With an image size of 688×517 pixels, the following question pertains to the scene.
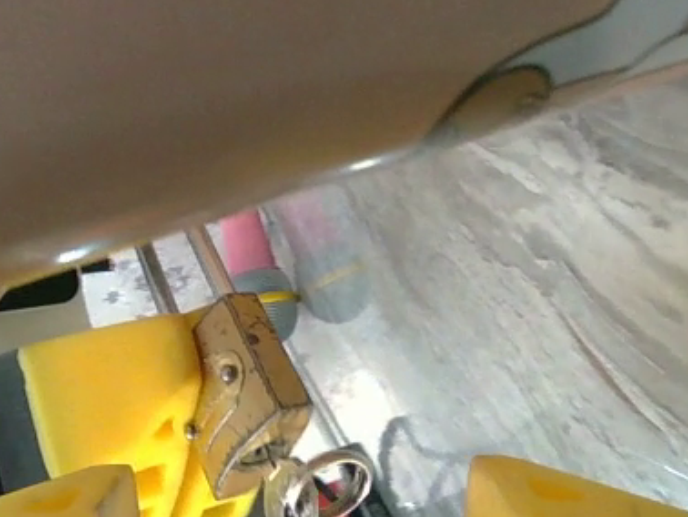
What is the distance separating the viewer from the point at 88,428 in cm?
12.9

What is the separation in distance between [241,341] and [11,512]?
0.202 ft

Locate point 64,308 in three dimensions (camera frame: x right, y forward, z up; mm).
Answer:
(-85, 211, -15)

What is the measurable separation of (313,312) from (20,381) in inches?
11.93

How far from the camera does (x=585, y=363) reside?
12.1 cm

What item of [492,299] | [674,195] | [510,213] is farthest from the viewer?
[492,299]

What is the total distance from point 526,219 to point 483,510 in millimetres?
53

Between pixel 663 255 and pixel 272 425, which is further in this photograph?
pixel 272 425

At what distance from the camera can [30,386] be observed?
0.442ft

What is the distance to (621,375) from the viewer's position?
111 mm

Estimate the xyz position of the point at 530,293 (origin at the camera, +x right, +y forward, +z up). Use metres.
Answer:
(0.034, 0.132, -0.006)

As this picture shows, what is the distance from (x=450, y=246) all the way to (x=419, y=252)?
2.5cm

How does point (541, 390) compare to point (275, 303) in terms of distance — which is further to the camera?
point (275, 303)

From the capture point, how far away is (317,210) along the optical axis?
313 mm

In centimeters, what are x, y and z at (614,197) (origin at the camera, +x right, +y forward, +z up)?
(3.6, 9.7, 0.8)

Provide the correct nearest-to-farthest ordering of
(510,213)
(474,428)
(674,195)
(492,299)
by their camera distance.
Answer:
(674,195)
(510,213)
(492,299)
(474,428)

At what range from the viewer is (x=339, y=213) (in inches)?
10.68

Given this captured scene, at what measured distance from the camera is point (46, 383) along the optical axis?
0.132 m

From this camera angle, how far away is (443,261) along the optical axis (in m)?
0.174

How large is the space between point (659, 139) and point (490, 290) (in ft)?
0.227

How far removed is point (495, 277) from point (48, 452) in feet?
0.303

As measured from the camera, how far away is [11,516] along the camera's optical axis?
0.074m

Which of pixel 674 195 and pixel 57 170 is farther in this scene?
pixel 674 195
